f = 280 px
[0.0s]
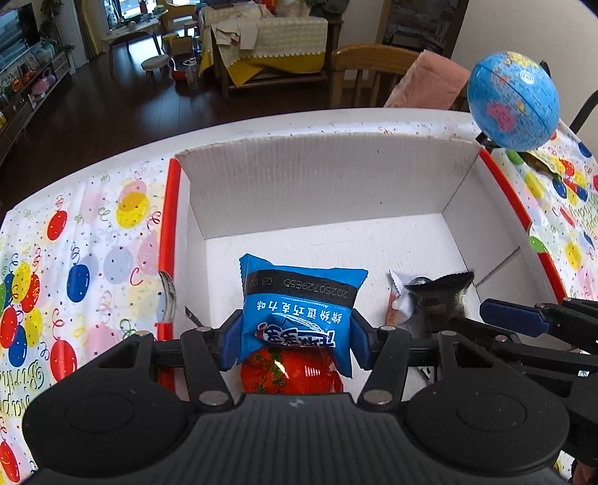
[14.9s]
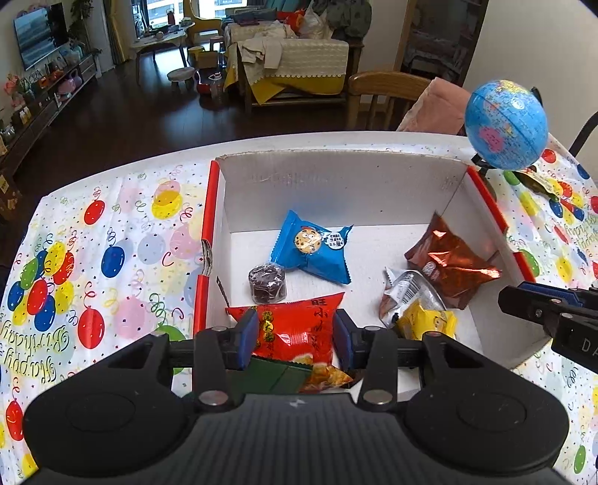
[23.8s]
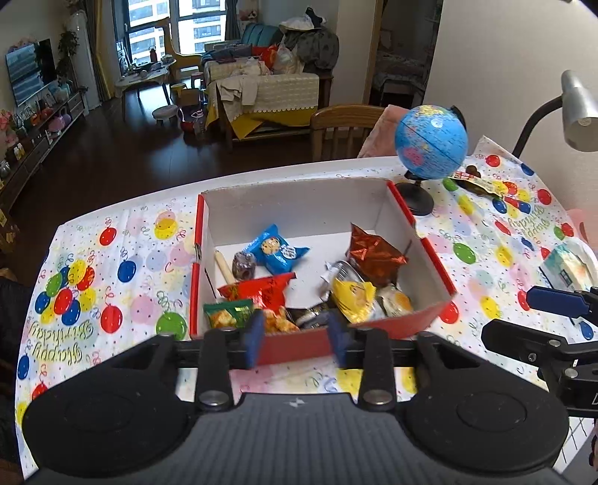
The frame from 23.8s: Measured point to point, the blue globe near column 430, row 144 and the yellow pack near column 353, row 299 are 278 millimeters apart.
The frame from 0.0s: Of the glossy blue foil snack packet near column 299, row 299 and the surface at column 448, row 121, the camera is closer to the glossy blue foil snack packet near column 299, row 299.
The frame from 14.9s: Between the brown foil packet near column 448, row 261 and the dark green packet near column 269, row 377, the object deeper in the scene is the brown foil packet.
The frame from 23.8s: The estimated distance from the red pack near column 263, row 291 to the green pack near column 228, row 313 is 51 millimeters.
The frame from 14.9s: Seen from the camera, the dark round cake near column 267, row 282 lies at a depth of 253 millimeters.
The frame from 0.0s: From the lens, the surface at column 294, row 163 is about 212 millimeters away.
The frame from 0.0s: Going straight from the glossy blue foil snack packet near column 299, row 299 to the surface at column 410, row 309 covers 110 millimeters.
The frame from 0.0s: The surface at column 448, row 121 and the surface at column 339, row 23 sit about 1531 millimeters from each other.
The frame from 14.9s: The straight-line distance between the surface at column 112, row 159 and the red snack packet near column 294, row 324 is 2002 millimeters.
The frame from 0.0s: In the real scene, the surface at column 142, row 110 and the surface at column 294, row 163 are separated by 2122 millimeters, point to point.
